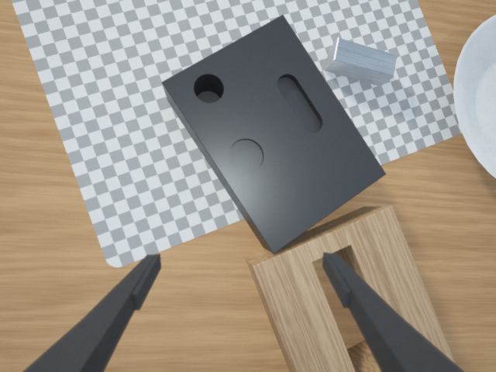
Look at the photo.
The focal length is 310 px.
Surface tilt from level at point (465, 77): 28 degrees
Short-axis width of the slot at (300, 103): 19 millimetres
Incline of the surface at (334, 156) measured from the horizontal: 0 degrees
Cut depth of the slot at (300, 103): 7 millimetres
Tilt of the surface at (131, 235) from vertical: 90 degrees
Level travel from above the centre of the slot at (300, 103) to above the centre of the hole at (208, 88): 76 millimetres
